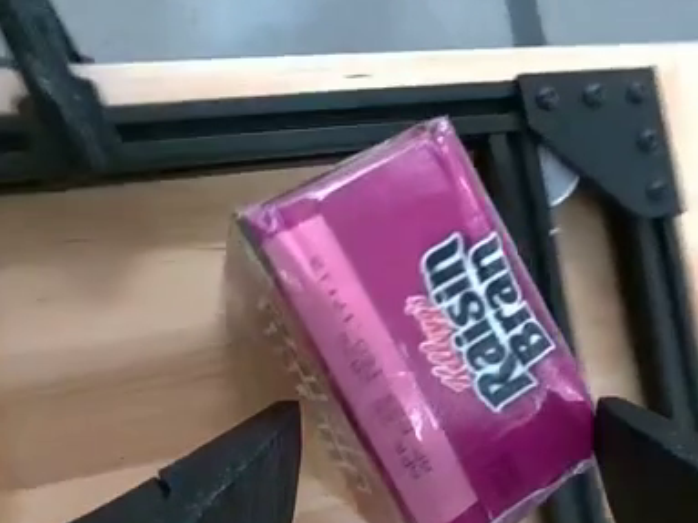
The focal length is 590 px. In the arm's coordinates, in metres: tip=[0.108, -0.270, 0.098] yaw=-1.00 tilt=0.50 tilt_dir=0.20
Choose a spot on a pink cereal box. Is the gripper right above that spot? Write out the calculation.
Pink cereal box: at (423, 339)
Going straight down, the gripper lands at: (454, 423)
Gap right in the image ≈ -0.008 m
Gap up in the image ≈ 0.015 m
Image right, in the arm's axes = (cos(yaw), sin(yaw)) = (cos(-1.00), sin(-1.00)) = (0.540, -0.841)
Image up, in the arm's axes = (-sin(yaw), cos(yaw)) = (0.841, 0.540)
Move = gap right × image right + gap up × image up = -0.008 × (0.540, -0.841) + 0.015 × (0.841, 0.540) = (0.008, 0.015) m
Goal = tip + move = (0.108, -0.270) + (0.008, 0.015) = (0.116, -0.255) m
Distance to move = √(0.008² + 0.015²) = 0.017 m
Lined up (within 0.02 m)? 0.017 < 0.02, so yes
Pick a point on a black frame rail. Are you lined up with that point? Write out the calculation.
Black frame rail: at (656, 307)
Going straight down, the gripper lands at: (454, 423)
Gap right in the image ≈ 0.116 m
Gap up in the image ≈ 0.040 m
Image right, in the arm's axes = (cos(yaw), sin(yaw)) = (cos(-1.00), sin(-1.00)) = (0.540, -0.841)
Image up, in the arm's axes = (-sin(yaw), cos(yaw)) = (0.841, 0.540)
Move = gap right × image right + gap up × image up = 0.116 × (0.540, -0.841) + 0.040 × (0.841, 0.540) = (0.096, -0.076) m
Goal = tip + move = (0.108, -0.270) + (0.096, -0.076) = (0.204, -0.346) m
Distance to move = √(0.096² + (-0.076)²) = 0.122 m
Lined up (within 0.02 m)? 0.122 ≥ 0.02, so no
